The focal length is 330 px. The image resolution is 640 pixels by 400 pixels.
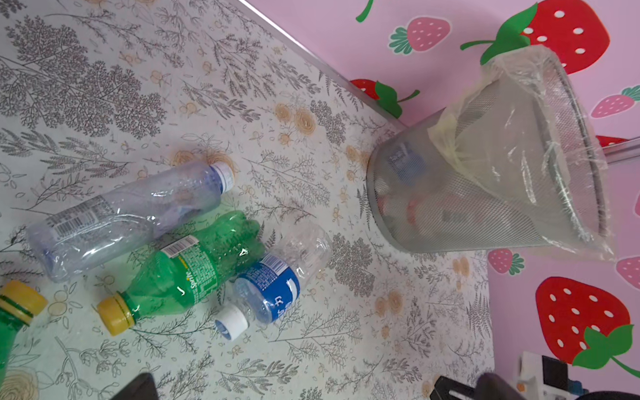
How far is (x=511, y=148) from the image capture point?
1.233 ft

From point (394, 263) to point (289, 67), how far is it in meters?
0.36

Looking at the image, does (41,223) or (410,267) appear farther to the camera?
(410,267)

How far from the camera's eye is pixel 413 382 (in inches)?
22.18

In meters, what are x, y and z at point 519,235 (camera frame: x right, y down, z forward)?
(0.264, 0.044, 0.432)

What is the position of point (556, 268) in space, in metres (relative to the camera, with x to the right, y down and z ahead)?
(0.565, 0.153, 0.779)

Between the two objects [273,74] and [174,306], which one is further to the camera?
[273,74]

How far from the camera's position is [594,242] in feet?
1.29

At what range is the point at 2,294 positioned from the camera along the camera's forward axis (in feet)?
0.78

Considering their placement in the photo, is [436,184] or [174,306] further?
[436,184]

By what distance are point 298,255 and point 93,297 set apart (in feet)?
0.79

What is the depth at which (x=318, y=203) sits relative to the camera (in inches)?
19.84

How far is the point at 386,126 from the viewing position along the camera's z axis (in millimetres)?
668

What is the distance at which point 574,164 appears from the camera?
52.8 centimetres

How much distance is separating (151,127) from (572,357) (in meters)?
0.90

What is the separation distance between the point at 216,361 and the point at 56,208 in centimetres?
21.3

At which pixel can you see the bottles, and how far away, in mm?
(190, 271), 303 mm

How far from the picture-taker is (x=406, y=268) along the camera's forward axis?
61.6 cm
